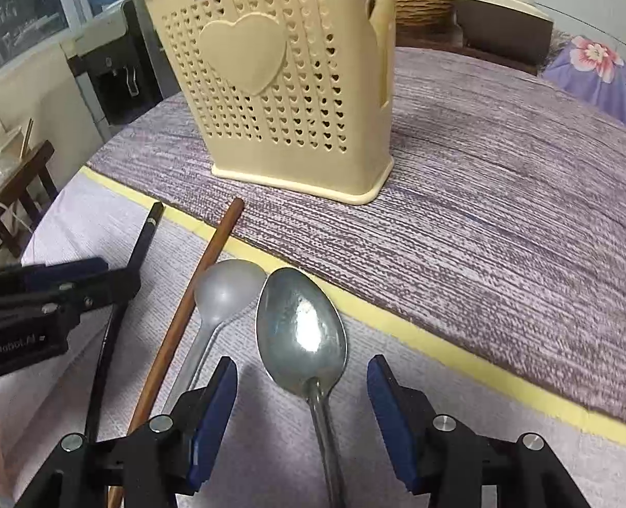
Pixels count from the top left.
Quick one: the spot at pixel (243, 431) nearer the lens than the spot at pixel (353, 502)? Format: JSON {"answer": false}
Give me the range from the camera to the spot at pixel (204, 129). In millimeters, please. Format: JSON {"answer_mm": 206}
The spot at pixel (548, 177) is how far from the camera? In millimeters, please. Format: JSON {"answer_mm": 197}
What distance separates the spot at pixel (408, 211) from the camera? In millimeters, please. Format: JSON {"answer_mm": 184}
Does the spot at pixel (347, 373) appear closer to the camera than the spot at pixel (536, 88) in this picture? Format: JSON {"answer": true}
